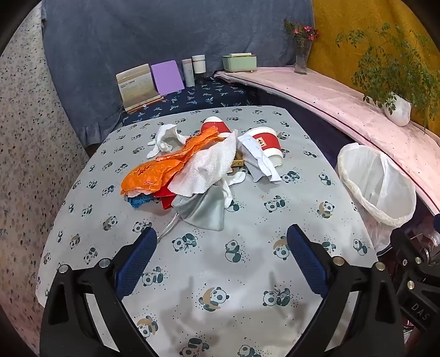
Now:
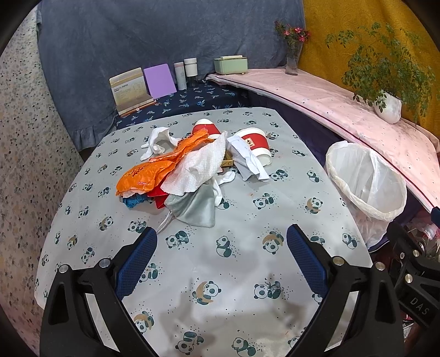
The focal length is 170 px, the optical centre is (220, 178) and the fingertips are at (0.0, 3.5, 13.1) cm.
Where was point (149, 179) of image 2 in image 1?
[156, 179]
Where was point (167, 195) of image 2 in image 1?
[174, 195]
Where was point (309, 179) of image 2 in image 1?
[321, 182]
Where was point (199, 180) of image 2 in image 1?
[209, 181]
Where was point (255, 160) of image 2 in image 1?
[267, 160]
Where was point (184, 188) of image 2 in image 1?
[192, 189]
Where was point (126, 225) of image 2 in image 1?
[130, 225]
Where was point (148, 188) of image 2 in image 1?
[154, 188]
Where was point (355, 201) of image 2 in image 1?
[367, 206]
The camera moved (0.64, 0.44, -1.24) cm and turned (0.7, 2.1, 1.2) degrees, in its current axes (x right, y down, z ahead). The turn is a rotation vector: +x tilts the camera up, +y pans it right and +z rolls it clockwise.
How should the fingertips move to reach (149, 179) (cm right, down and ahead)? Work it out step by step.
Same point in image 1: (156, 179)
Lens distortion: small
With the camera's turn undone = (156, 179) rotated by (-0.7, -2.1, -1.2) degrees = (149, 183)
Parallax in y = 183 - 179 = 4 px, too small to triangulate
Depth ~ 25.3 cm
Right of the camera ~ -11.3 cm
Down from the camera ~ 0.3 cm
Offset = (right, down, depth) - fingertips = (-11.3, 0.3, 25.3) - (0.0, 3.5, 13.1) = (-11.3, -3.2, 12.2) cm
Between the fingers? no
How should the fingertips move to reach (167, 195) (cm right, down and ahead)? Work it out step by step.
Same point in image 1: (174, 195)
Lens distortion: small
With the camera's turn undone = (174, 195) rotated by (-0.7, -2.1, -1.2) degrees = (168, 198)
Parallax in y = 198 - 195 = 3 px, too small to triangulate
Depth ~ 28.2 cm
Right of the camera ~ -9.2 cm
Down from the camera ~ 2.9 cm
Offset = (right, down, depth) - fingertips = (-9.2, 2.9, 28.2) - (0.0, 3.5, 13.1) = (-9.2, -0.6, 15.1) cm
Between the fingers? no
